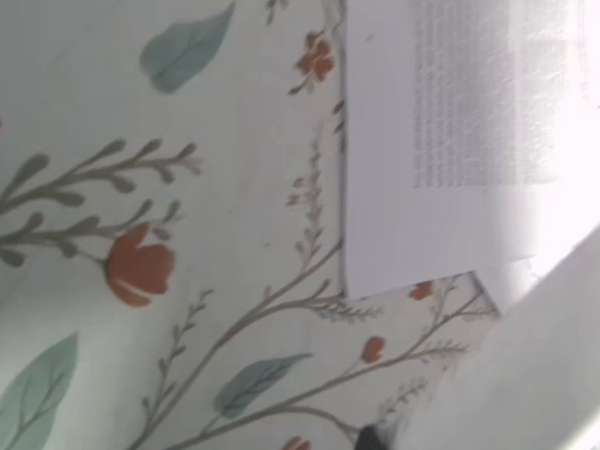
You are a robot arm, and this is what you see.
Camera-to-point at x=155, y=157 range? (in inches)

5.0 in

Which is nearer in depth, the point at x=35, y=299 or the point at x=512, y=4?

the point at x=35, y=299

The point at x=480, y=212 is how far from the camera? (in inches)

8.4 in

Depth estimate for the point at x=205, y=341, please. (in inches)

5.5 in

